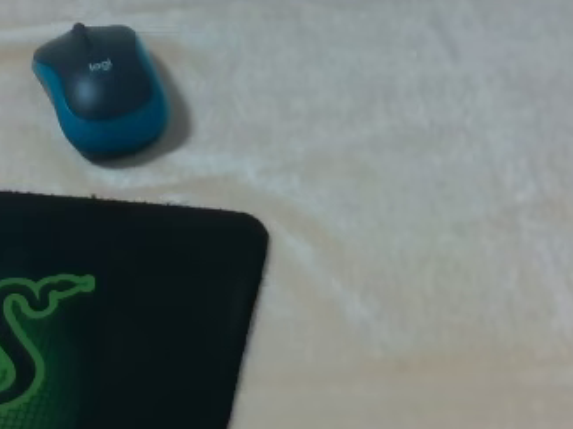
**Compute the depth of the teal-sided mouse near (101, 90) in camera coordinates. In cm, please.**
50 cm.

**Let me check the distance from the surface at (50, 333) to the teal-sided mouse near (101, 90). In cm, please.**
12 cm.

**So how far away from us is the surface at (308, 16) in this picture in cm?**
60 cm.

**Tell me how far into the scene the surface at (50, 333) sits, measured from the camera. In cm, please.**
45 cm.

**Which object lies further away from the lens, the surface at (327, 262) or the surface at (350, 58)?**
The surface at (350, 58).

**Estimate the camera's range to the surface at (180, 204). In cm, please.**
50 cm.

